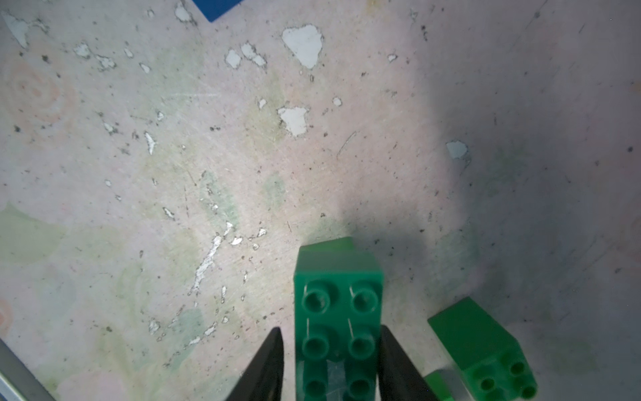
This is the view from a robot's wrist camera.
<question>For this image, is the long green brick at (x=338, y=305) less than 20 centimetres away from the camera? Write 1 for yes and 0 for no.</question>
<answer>1</answer>
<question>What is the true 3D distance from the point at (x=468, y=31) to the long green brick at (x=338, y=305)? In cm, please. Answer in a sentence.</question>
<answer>I get 14.5 centimetres.</answer>
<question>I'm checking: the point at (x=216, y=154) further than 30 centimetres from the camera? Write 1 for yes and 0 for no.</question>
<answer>0</answer>
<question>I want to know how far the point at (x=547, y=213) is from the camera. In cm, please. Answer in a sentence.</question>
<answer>The point at (x=547, y=213) sits about 13.9 centimetres away.</answer>
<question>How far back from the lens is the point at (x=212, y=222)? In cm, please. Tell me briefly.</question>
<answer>Looks like 13.5 centimetres.</answer>
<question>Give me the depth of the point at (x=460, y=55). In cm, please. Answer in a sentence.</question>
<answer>I'd estimate 12.2 centimetres.</answer>
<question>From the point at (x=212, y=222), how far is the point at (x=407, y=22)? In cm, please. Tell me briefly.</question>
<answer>Somewhere around 14.9 centimetres.</answer>
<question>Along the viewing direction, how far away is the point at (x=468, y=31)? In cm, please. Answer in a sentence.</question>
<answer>The camera is 12.0 centimetres from the point at (x=468, y=31).</answer>
